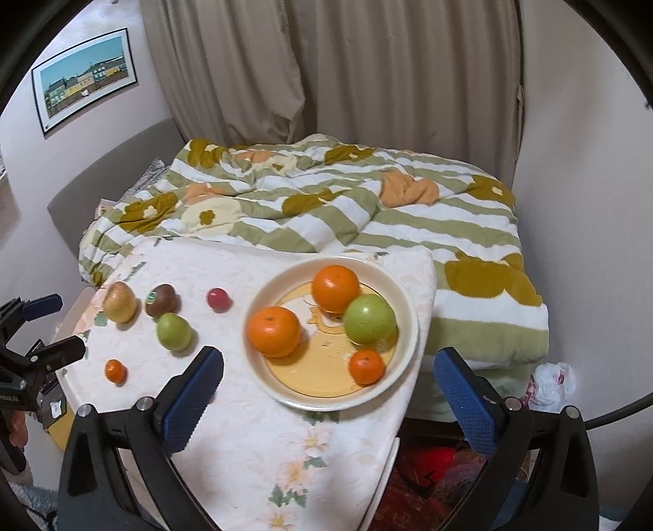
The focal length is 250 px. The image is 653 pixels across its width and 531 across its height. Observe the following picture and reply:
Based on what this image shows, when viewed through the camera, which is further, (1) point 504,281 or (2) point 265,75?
(2) point 265,75

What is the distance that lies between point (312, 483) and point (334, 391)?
0.333ft

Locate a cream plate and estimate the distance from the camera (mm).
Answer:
(408, 323), 259 mm

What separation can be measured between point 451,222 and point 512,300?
1.225ft

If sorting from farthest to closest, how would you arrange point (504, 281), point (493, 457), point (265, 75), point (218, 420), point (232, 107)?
point (232, 107)
point (265, 75)
point (504, 281)
point (218, 420)
point (493, 457)

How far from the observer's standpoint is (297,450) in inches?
8.12

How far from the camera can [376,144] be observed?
1244mm

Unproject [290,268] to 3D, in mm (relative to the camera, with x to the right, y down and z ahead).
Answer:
(-48, -13, 328)

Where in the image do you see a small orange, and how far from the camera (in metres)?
(366, 367), 0.227 metres

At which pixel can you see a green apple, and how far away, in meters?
[369, 320], 0.242 meters

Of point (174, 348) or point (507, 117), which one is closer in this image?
point (174, 348)

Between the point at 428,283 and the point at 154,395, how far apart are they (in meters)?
0.402

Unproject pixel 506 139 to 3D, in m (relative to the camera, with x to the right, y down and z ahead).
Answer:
(0.862, -0.672, 0.833)

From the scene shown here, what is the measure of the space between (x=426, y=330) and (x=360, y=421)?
0.124 m

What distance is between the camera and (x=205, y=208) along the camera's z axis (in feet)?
2.779

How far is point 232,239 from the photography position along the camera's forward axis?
2.449ft

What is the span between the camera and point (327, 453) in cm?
20.1

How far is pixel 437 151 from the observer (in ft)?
3.711

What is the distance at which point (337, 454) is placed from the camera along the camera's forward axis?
0.199 meters

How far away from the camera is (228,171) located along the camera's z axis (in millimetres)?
1013
